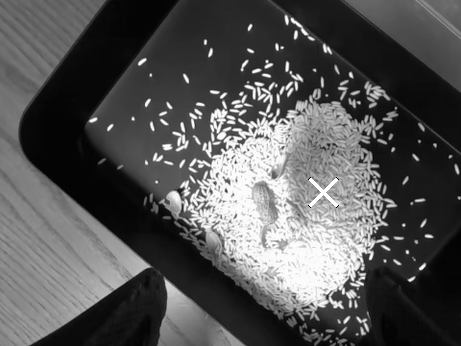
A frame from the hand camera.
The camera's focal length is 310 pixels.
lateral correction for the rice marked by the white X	Right
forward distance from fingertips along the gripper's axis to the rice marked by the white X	11.1 cm
